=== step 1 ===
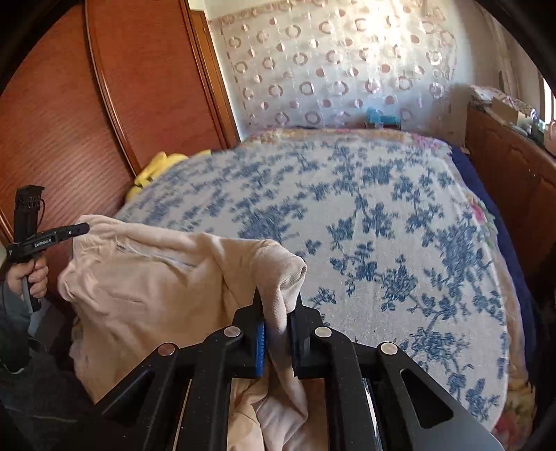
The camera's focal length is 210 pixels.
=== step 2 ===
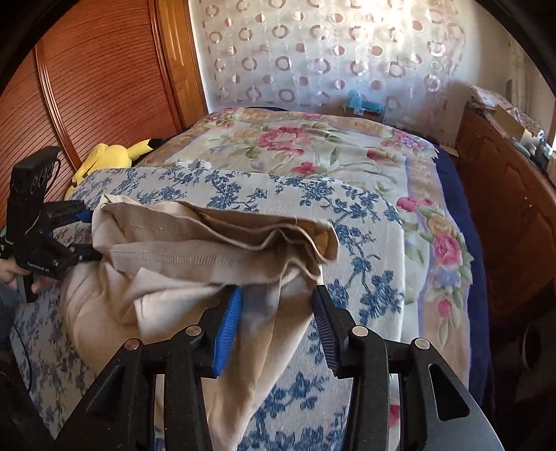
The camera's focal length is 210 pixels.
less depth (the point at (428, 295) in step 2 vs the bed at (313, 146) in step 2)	the point at (428, 295) in step 2
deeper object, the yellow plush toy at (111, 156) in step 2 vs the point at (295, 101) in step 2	the point at (295, 101) in step 2
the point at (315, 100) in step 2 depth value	155.2cm
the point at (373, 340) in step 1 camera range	13.0cm
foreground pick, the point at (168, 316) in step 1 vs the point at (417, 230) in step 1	the point at (168, 316) in step 1
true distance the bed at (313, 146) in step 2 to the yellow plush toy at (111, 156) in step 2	85.8cm
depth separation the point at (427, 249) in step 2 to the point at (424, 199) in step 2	13.0cm
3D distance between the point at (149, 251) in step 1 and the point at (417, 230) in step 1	29.3cm
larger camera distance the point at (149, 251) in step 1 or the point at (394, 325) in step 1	the point at (149, 251) in step 1
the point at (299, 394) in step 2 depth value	13.4cm
